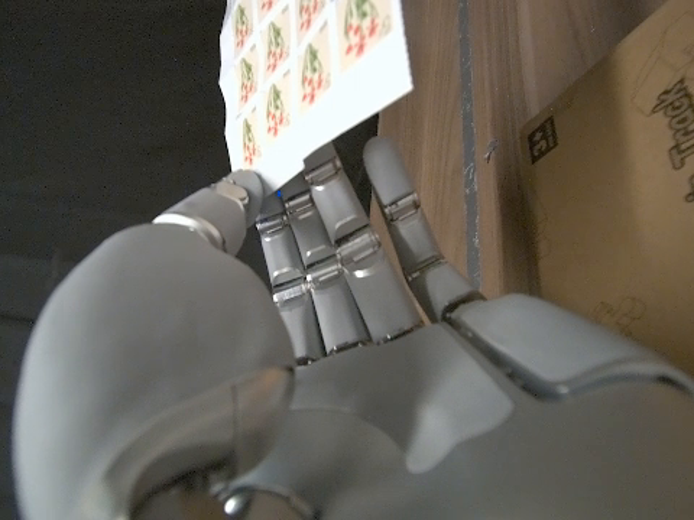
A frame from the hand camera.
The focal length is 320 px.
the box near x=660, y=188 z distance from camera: 5.7 inches
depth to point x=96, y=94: 20.6 inches
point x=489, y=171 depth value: 13.2 inches
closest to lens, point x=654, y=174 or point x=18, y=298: Point x=654, y=174
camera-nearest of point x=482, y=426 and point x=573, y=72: Point x=482, y=426
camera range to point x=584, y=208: 6.7 inches
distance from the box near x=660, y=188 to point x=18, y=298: 24.6 inches
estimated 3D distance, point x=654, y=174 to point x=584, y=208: 1.0 inches
